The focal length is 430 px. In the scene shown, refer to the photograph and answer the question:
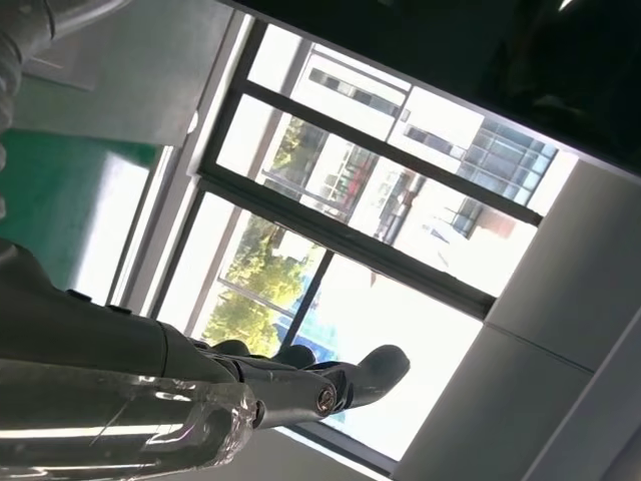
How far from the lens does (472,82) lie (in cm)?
39.8

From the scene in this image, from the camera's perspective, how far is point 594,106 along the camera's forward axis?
1.300 feet

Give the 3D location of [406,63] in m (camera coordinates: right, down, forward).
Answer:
(0.078, -0.163, 0.402)

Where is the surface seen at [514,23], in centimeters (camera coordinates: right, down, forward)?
(16.8, -18.9, 38.5)

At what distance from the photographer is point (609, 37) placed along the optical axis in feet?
1.25

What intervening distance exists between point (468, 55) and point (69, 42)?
39.2cm

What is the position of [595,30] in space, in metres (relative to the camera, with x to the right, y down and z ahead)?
(0.235, -0.180, 0.381)

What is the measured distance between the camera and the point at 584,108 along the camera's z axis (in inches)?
15.65

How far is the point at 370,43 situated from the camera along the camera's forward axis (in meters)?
0.40

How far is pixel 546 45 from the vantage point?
38.6cm

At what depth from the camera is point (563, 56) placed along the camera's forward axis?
0.39 m

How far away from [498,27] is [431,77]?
68mm

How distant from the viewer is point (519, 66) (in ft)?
1.29

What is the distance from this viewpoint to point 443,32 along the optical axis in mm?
393
